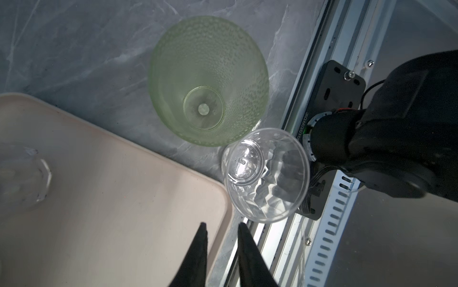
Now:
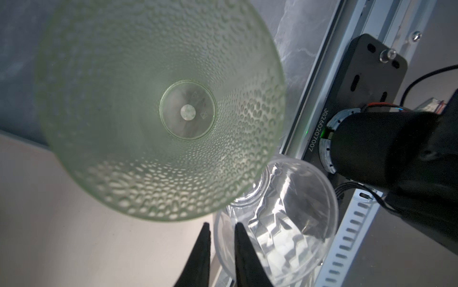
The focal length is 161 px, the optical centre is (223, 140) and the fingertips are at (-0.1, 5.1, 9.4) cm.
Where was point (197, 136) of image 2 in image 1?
[210, 127]
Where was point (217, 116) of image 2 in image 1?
[225, 112]
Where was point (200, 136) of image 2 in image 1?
[212, 127]
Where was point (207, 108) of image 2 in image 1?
[217, 107]
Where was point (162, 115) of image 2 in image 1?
[184, 110]
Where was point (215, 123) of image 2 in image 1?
[223, 118]
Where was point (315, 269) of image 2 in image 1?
[305, 251]
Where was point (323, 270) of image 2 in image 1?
[310, 258]
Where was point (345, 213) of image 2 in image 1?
[327, 198]
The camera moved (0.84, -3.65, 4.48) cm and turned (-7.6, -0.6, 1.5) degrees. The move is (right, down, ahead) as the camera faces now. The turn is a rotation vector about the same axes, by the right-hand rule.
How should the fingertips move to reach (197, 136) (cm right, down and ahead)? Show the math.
In image 1: (210, 127)
Lens distortion: small
With the camera's turn undone = (210, 127) rotated by (7.6, 0.6, -1.5) degrees = (211, 105)
Shift in y = 105 - 136 = -31 px
Pixels from centre = 105 - 140 = -35 px
Depth = (focal length * move down - pixels from centre * move ahead) / shift = (161 * (-3.65) - (-35) * 4.48) / (-31) = (-587.65 - (-156.8)) / (-31) = -430.85 / (-31) = 13.9 cm
Right of the camera = (x - centre x) * depth / focal length = (197 - 223) * 13.9 / 161 = -2.2 cm
Down from the camera = (y - centre y) * depth / focal length = (136 - 140) * 13.9 / 161 = -0.3 cm
From the fingertips = (right, down, depth) - fingertips = (-2.2, -0.3, 13.9) - (-0.1, 5.1, 9.4) = (-2.1, -5.4, 4.5) cm
Would the fingertips close on that exact spot? no
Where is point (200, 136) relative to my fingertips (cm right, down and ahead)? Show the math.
In image 1: (212, 127)
Lens distortion: small
With the camera's turn undone = (212, 127) rotated by (7.6, 0.6, -1.5) degrees = (213, 105)
Shift in y = 105 - 136 = -31 px
Pixels from centre = 105 - 140 = -35 px
Depth = (focal length * move down - pixels from centre * move ahead) / shift = (161 * (-3.65) - (-35) * 4.48) / (-31) = (-587.65 - (-156.8)) / (-31) = -430.85 / (-31) = 13.9 cm
Right of the camera = (x - centre x) * depth / focal length = (200 - 223) * 13.9 / 161 = -2.0 cm
Down from the camera = (y - centre y) * depth / focal length = (136 - 140) * 13.9 / 161 = -0.3 cm
From the fingertips = (right, down, depth) - fingertips = (-2.0, -0.3, 13.9) - (-0.1, 5.1, 9.4) = (-1.9, -5.4, 4.5) cm
Would the fingertips close on that exact spot? no
